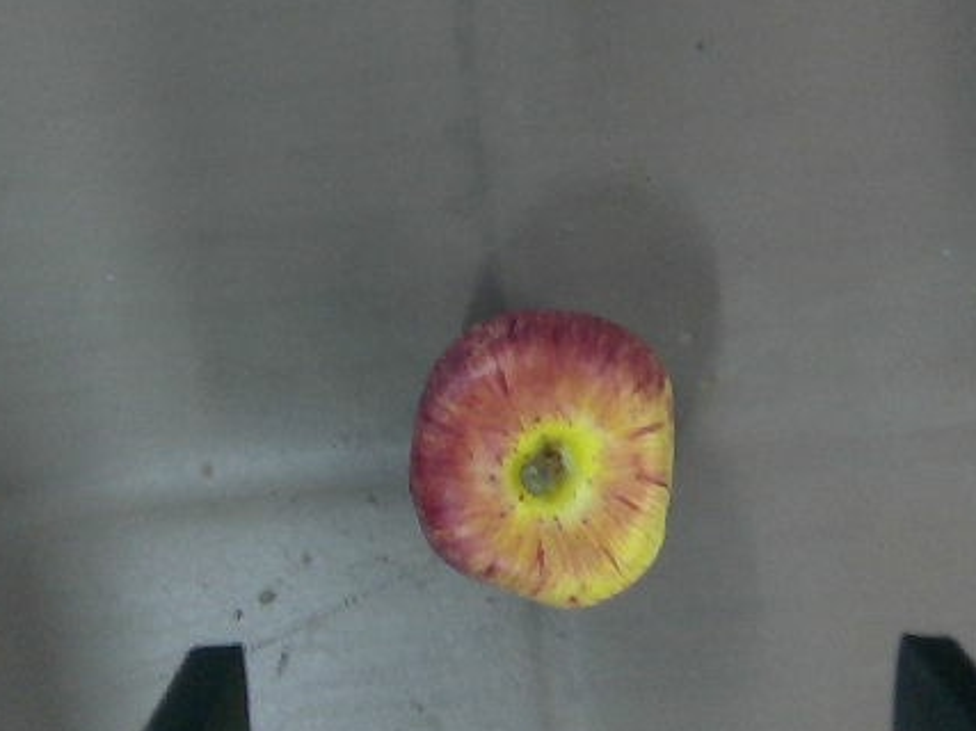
Q: how much distance between gripper fingers and the apple located at 545,414
A: 4.7 centimeters
B: 2.9 centimeters
C: 7.7 centimeters
A: C
